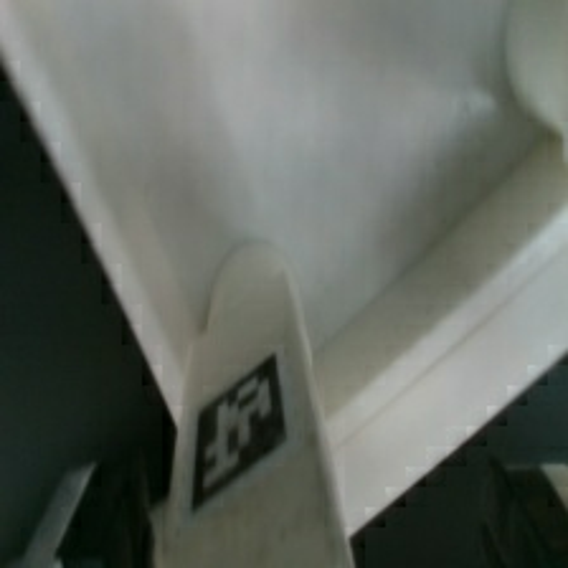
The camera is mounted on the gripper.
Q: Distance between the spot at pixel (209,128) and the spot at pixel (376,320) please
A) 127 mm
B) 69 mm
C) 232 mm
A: B
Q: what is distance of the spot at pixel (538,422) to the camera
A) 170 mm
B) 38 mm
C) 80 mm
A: A
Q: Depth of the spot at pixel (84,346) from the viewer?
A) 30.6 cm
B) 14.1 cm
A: B
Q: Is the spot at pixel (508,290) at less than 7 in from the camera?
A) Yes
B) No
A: A
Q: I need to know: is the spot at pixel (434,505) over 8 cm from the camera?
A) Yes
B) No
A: A
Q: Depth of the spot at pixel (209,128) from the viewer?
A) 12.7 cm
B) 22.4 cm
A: A
